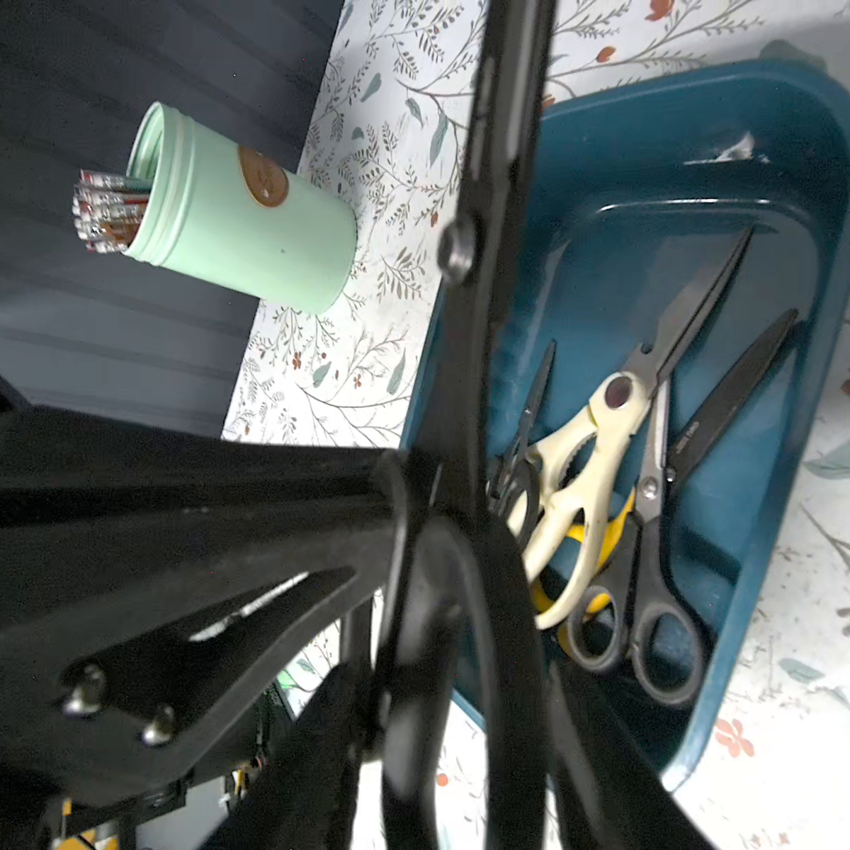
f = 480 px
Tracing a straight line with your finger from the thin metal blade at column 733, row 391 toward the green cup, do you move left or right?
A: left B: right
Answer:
A
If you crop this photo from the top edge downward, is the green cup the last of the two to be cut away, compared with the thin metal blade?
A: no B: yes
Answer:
A
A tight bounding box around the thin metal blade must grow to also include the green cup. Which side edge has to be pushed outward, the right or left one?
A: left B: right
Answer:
A
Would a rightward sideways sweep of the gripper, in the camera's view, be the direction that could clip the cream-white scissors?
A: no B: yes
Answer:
B
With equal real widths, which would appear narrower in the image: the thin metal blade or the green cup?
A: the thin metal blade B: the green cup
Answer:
B
